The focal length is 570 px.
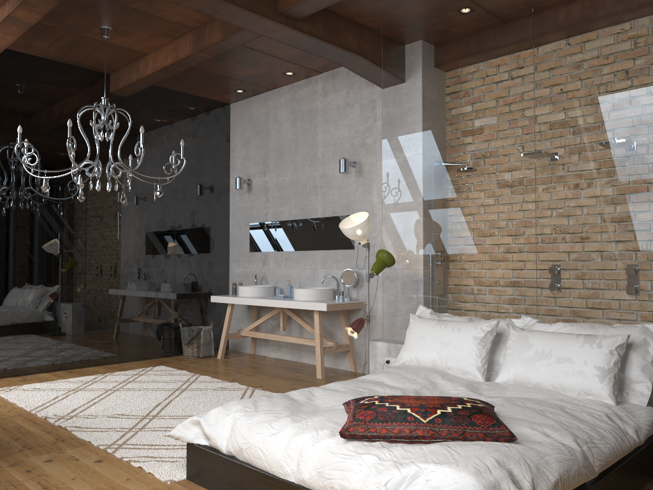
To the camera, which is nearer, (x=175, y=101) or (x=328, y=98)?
(x=328, y=98)

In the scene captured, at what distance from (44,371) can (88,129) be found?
2.69 metres

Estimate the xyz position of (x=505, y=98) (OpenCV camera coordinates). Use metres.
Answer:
(1.35, -1.10, 4.26)

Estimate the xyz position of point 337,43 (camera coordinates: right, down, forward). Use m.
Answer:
(0.10, -1.78, 4.99)

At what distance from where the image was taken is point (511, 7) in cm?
424

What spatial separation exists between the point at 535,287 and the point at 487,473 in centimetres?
227

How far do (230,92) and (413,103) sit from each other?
323 cm

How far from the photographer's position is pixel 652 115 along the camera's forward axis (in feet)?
11.7

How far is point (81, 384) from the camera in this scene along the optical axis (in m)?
5.38

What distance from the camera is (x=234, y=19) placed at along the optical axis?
14.5ft

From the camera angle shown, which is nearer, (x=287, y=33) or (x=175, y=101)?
(x=287, y=33)

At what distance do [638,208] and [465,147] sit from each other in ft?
4.45

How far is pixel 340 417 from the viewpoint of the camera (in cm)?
272

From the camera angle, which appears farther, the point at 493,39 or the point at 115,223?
the point at 115,223

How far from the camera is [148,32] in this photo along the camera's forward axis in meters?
5.39

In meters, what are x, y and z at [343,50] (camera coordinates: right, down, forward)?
(0.15, -1.74, 5.08)

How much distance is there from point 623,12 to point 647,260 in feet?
5.32

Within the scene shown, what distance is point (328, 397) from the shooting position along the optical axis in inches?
125

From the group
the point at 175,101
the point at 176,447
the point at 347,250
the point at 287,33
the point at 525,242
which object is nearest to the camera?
the point at 176,447

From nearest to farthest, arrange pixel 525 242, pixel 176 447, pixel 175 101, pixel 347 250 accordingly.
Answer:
pixel 176 447
pixel 525 242
pixel 347 250
pixel 175 101

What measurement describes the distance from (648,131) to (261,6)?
2890 mm

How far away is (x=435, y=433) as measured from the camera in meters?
2.38

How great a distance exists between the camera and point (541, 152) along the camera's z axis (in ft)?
13.3
